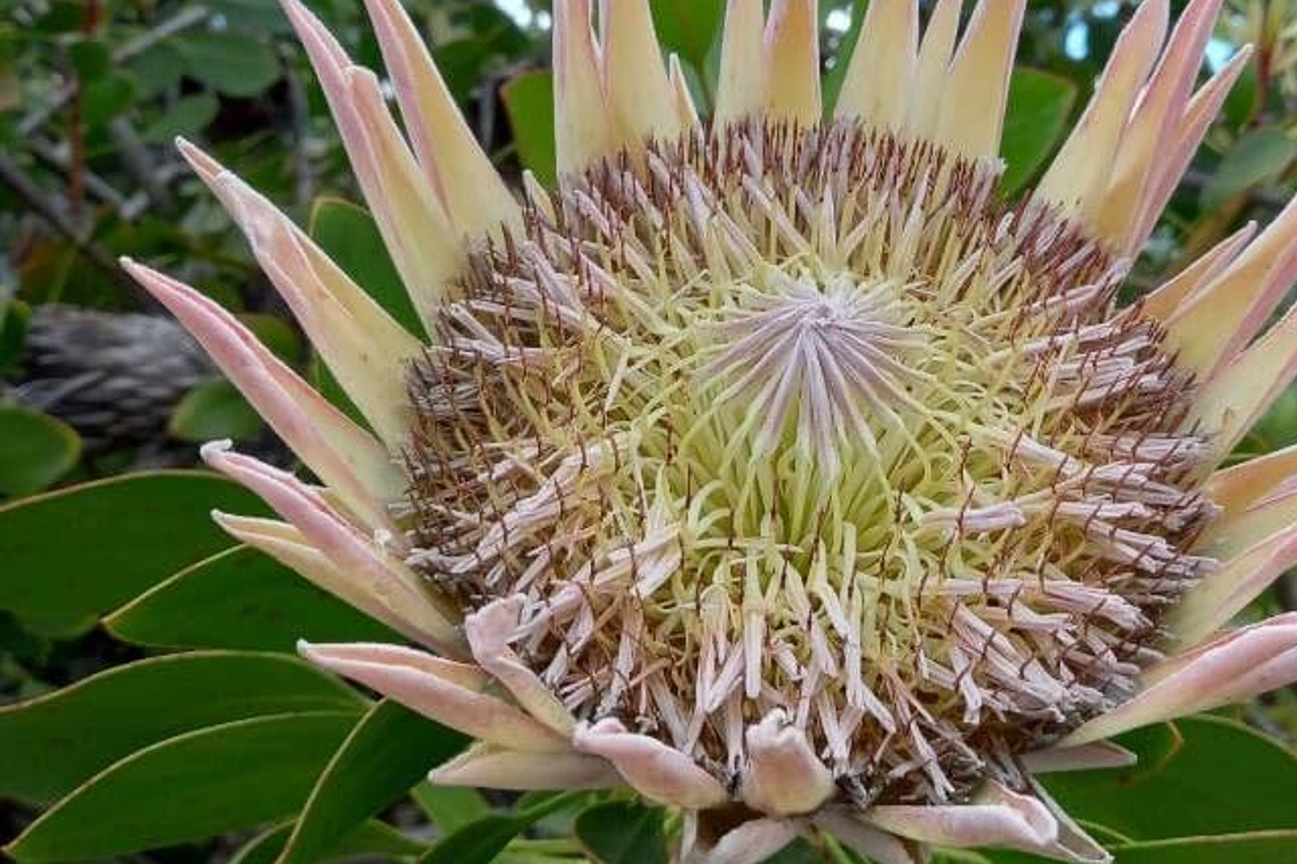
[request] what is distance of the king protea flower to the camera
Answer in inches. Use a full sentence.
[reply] The king protea flower lies at roughly 12.4in from the camera.
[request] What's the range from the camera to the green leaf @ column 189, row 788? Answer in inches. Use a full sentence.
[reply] The range from the camera to the green leaf @ column 189, row 788 is 11.8in.
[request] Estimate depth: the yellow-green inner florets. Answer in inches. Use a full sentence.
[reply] The image puts the yellow-green inner florets at a depth of 12.5in.
